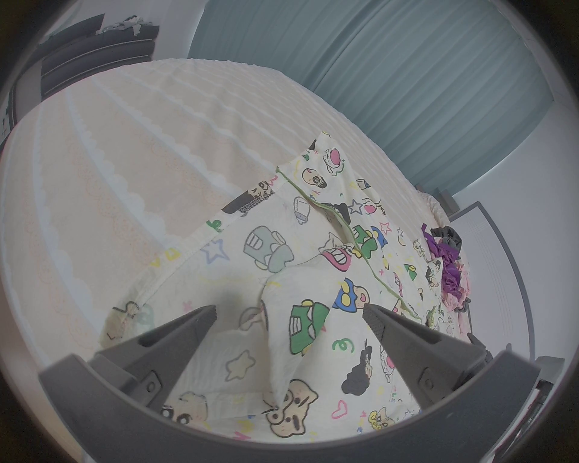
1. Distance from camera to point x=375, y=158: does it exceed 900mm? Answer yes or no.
no
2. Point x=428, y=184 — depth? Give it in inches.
Roughly 50.6in.
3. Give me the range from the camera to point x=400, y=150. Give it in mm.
Roughly 1117mm from the viewpoint.
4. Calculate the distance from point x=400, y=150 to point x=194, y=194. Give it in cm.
About 162.9cm.
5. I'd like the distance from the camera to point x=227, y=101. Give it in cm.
It's 24.0cm away.
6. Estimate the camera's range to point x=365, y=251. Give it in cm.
Approximately 20.3cm.
